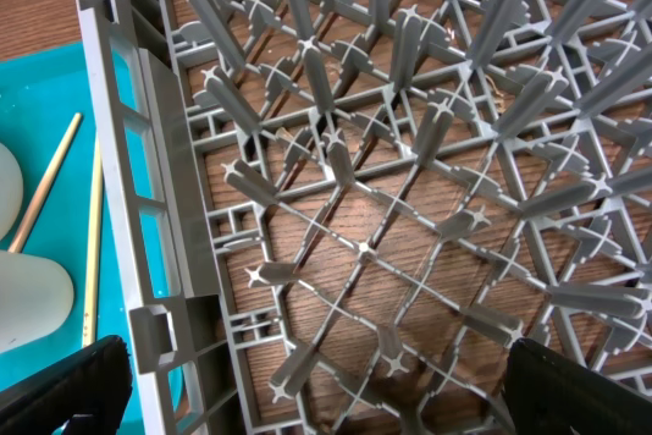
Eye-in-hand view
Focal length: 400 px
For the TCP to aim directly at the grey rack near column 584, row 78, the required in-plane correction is 6.8 in right and 1.8 in up.
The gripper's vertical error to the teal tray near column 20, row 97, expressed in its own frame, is 0.9 in up.
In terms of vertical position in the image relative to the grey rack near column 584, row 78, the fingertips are further down.
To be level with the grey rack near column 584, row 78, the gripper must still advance 7.8 in.
